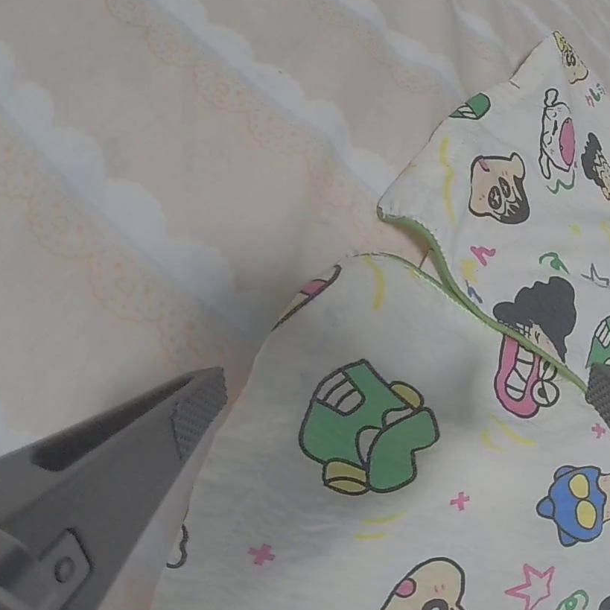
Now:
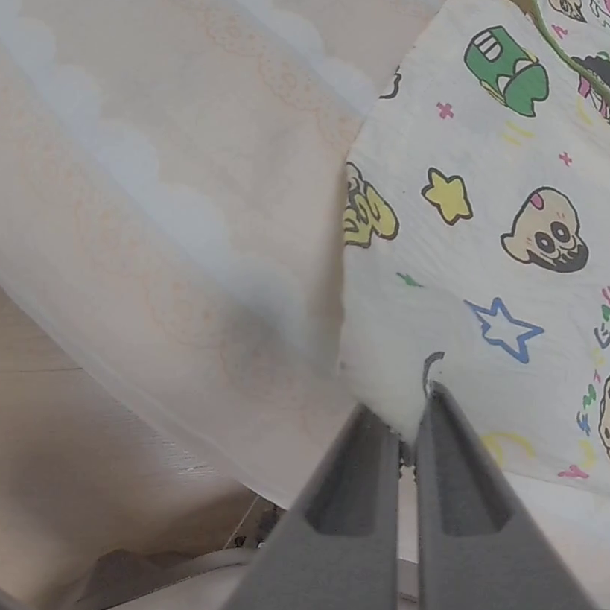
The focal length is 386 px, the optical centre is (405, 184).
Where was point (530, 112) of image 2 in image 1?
[408, 476]
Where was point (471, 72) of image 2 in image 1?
[309, 459]
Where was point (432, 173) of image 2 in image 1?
out of view
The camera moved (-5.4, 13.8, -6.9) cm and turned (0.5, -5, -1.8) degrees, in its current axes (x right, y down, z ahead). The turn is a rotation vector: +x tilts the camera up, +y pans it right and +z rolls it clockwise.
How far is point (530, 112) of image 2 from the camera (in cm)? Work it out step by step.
Same point in image 1: (408, 476)
Lens distortion: too large to triangulate
Depth by eye: about 18.2 cm
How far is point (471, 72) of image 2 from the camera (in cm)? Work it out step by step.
Same point in image 1: (309, 459)
Lens distortion: too large to triangulate
Depth by eye: about 17.4 cm
